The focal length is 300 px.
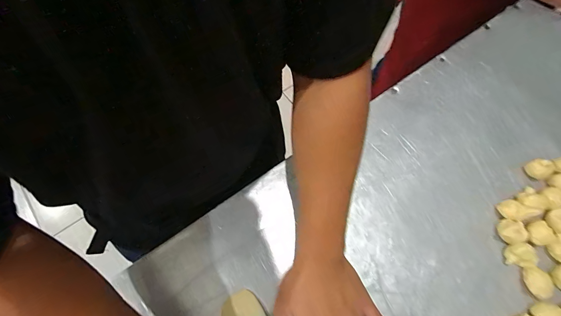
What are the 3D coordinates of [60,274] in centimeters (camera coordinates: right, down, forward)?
(-20.2, 10.7, 27.6)

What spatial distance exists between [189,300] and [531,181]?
0.489 m

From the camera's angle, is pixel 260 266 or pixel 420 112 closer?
pixel 260 266

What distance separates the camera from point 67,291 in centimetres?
27.3

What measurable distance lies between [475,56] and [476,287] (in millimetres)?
371

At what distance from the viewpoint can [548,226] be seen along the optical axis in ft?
1.255

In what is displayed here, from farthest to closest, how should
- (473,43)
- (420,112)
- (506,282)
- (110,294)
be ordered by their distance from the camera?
(473,43) → (420,112) → (506,282) → (110,294)

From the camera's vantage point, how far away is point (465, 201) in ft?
1.368

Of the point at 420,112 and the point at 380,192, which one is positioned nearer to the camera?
the point at 380,192

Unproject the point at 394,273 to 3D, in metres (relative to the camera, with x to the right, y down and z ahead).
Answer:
(0.145, 0.147, 0.383)

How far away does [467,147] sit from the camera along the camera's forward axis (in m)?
0.447

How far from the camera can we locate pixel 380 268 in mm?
385

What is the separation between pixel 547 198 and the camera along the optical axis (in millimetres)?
399

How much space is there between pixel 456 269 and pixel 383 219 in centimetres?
10.8

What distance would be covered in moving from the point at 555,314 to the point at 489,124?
259mm

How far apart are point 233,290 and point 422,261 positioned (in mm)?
246

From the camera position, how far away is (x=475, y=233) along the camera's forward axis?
40.3 cm

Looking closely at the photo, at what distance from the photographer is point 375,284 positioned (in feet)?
1.244

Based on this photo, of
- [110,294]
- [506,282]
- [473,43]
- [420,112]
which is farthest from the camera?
[473,43]

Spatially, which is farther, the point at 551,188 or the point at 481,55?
the point at 481,55

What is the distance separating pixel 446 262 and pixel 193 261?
33.0 cm

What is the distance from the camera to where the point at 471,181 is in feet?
1.404

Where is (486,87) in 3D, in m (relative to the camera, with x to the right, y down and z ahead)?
(0.332, -0.113, 0.484)
